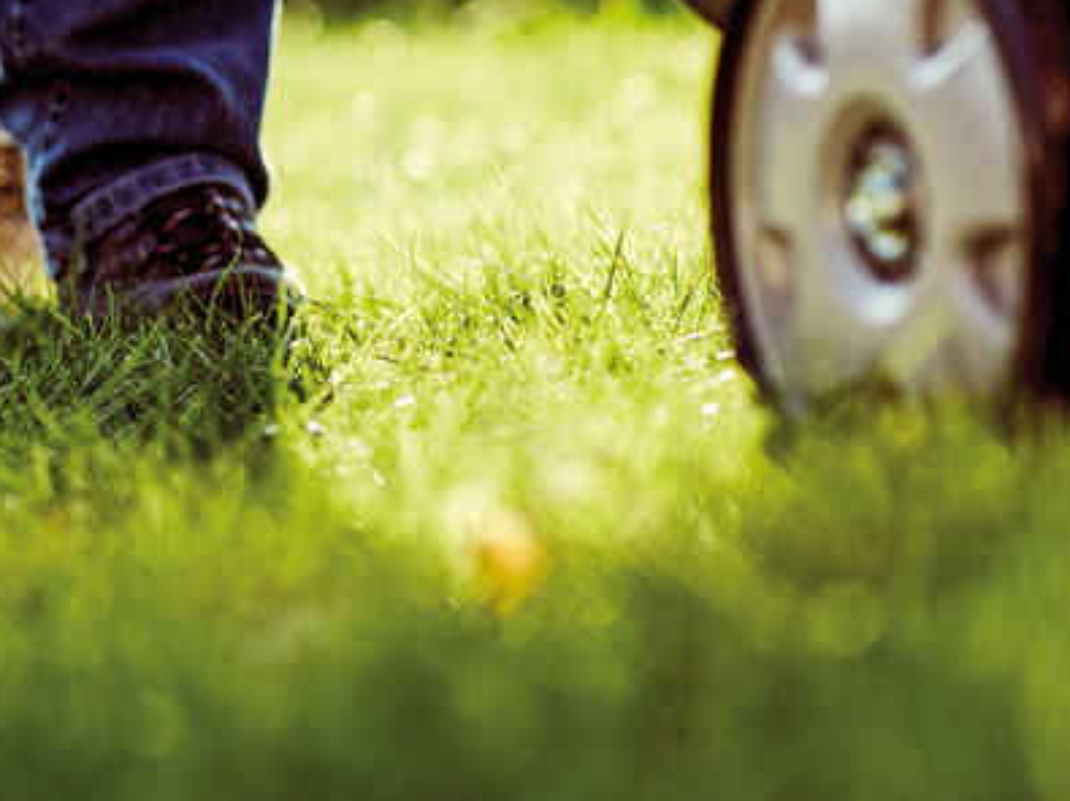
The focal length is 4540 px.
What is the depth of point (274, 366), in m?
2.16
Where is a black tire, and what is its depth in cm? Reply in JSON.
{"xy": [895, 133], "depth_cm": 181.8}
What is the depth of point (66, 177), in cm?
235.6
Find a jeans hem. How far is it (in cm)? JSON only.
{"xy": [136, 198], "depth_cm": 232.2}
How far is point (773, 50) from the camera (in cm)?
187.1
